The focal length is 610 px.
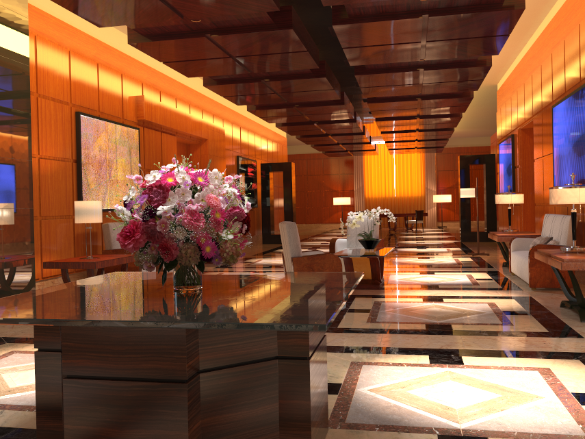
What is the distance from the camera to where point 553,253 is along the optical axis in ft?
20.4

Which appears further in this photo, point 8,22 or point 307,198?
point 307,198

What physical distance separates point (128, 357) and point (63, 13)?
7534 millimetres

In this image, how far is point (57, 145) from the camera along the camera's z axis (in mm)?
8218

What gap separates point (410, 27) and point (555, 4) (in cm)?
348

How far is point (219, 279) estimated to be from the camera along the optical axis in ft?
10.9

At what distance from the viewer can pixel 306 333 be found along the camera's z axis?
8.49 ft

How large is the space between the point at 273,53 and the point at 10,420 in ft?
20.9

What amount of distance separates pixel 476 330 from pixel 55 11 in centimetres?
687

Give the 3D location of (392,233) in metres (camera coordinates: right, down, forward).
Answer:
(3.82, 0.55, 23.34)

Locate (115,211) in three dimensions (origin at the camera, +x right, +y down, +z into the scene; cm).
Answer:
(-79, -4, 269)

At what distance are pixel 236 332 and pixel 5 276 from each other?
5505mm

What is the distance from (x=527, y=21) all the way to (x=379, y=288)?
5.58 metres

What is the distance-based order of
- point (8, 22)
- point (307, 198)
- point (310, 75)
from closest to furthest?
point (8, 22) < point (310, 75) < point (307, 198)

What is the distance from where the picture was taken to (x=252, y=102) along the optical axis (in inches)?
485

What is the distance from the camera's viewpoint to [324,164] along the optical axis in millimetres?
29989

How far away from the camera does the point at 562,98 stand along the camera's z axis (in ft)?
29.5

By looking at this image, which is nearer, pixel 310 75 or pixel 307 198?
pixel 310 75

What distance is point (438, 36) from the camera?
7832mm

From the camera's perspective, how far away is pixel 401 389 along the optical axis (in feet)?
12.3

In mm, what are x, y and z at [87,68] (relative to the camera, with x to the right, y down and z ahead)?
(-3085, -2273, 9008)

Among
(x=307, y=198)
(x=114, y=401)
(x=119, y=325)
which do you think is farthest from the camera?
(x=307, y=198)

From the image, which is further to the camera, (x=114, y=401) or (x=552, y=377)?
(x=552, y=377)
